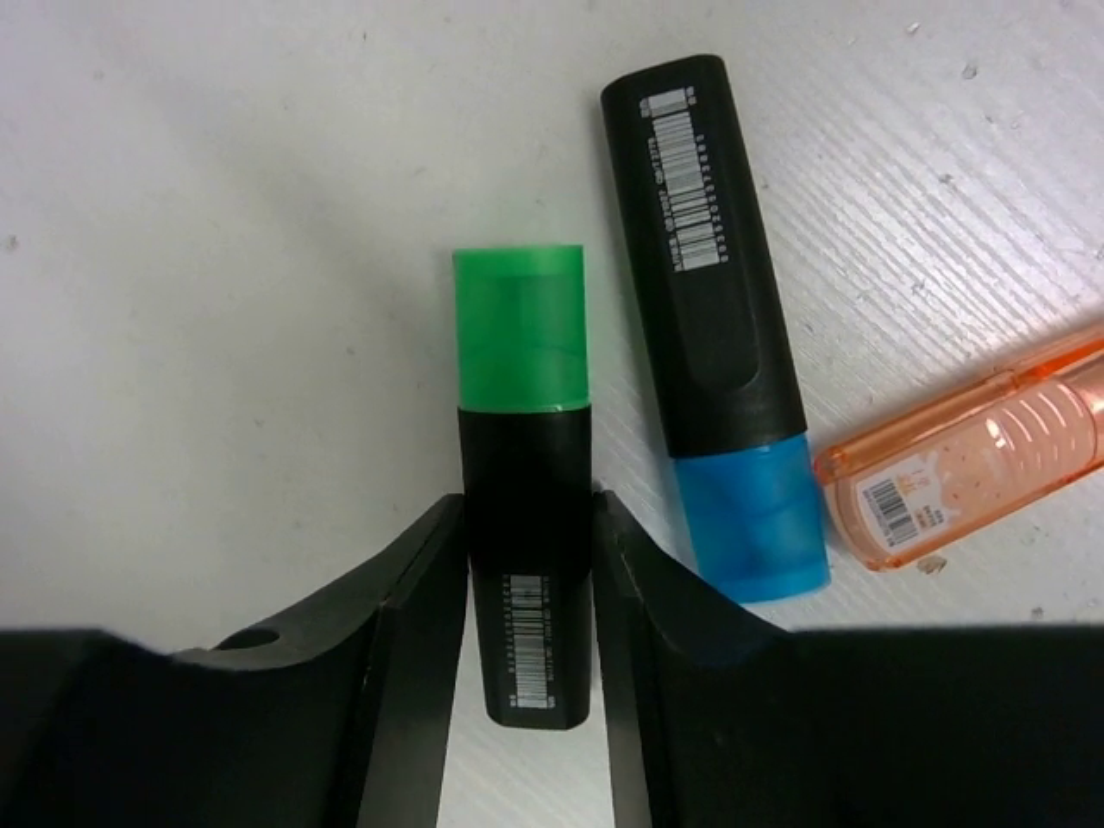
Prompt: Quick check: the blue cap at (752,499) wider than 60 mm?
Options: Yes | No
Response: No

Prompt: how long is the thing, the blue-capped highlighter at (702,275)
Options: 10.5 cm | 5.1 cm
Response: 10.5 cm

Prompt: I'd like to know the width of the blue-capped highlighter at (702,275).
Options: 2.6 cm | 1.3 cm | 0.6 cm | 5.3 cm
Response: 2.6 cm

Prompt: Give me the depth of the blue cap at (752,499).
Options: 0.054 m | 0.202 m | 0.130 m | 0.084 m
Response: 0.130 m

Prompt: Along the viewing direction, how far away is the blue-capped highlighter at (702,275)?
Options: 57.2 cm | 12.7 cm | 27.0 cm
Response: 12.7 cm

